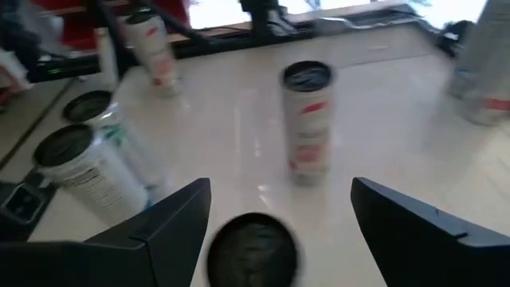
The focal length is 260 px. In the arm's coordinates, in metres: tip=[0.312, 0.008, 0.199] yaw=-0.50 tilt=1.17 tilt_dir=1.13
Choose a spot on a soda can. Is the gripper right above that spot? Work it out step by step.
Soda can: at (92, 110)
Where the gripper would land: below the image
Error right in the image ≈ -0.195 m
Error up in the image ≈ 0.153 m
Image right, in the arm's axes = (cos(yaw), sin(yaw)) = (cos(-0.50), sin(-0.50)) = (0.878, -0.479)
Image up, in the arm's axes = (-sin(yaw), cos(yaw)) = (0.479, 0.878)
Move = error right × image right + error up × image up = -0.195 × (0.878, -0.479) + 0.153 × (0.479, 0.878) = (-0.098, 0.228) m
New position = tip + move = (0.312, 0.008) + (-0.098, 0.228) = (0.214, 0.236) m
Length of the move = √((-0.098)² + 0.228²) = 0.248 m
Lined up (within 0.02 m)? 0.248 ≥ 0.02, so no
